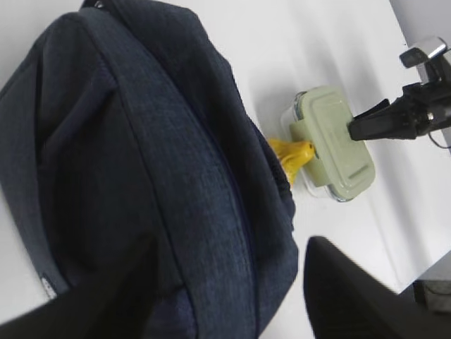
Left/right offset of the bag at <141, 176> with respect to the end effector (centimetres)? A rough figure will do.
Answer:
5 cm left
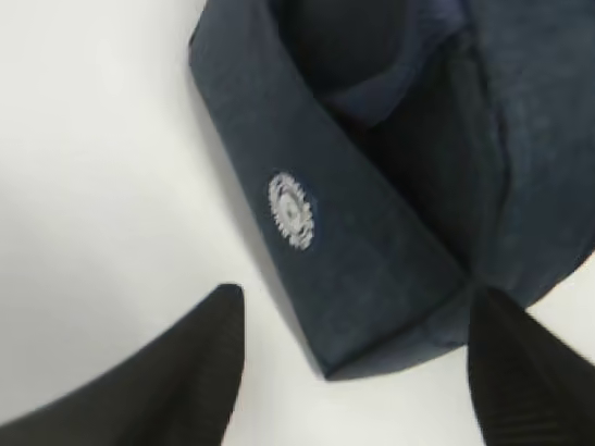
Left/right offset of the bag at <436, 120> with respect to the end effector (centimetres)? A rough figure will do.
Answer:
2 cm right
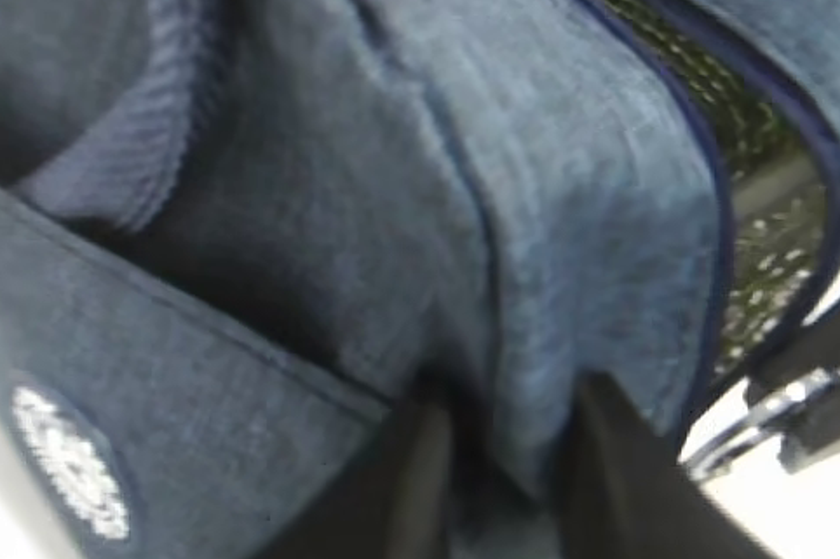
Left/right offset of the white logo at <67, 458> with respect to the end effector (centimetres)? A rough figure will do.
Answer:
8 cm left
